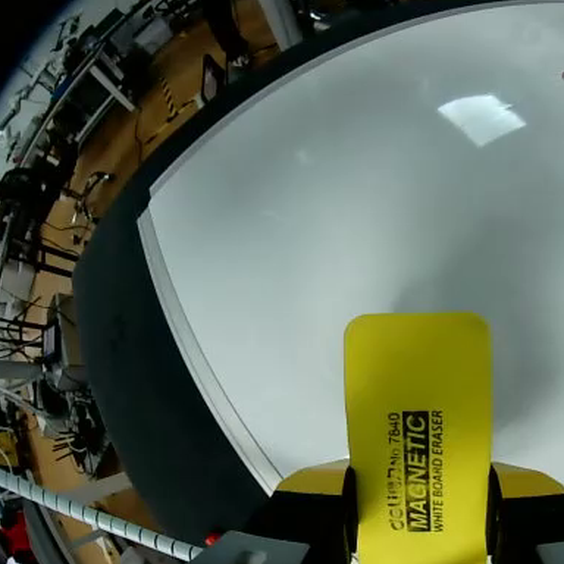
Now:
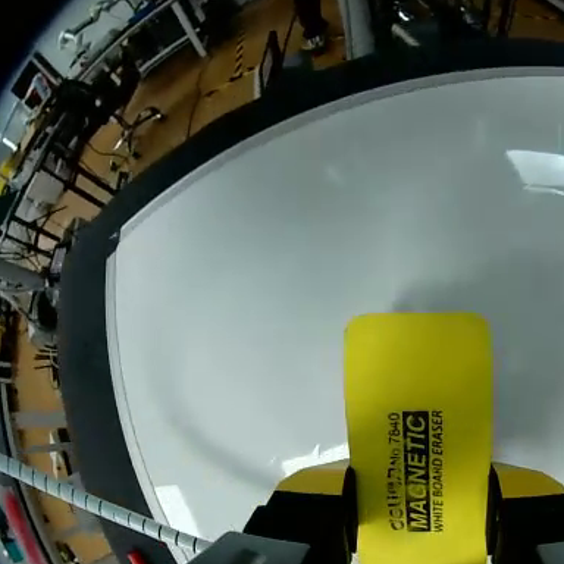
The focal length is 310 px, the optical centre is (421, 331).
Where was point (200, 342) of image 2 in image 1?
[279, 213]
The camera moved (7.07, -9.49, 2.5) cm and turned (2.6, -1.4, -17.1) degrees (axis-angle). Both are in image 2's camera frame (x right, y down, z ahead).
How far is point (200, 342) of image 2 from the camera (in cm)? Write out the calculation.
In image 1: (279, 213)
Lens distortion: too large to triangulate
Depth ≈ 14.9 cm
